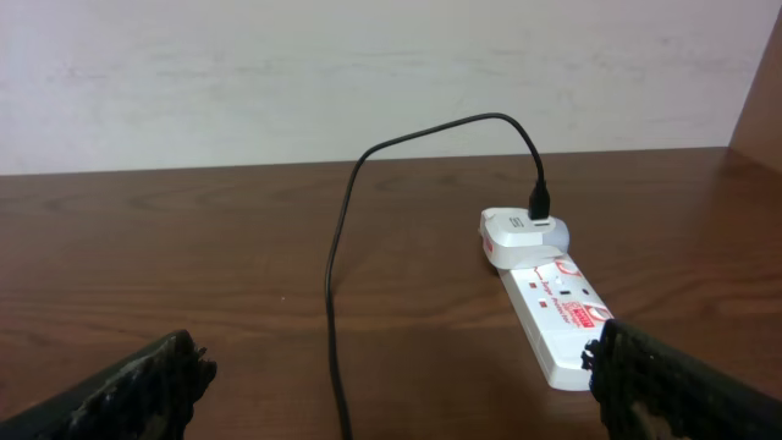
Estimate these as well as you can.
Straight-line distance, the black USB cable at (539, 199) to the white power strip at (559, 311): 3.7 inches.
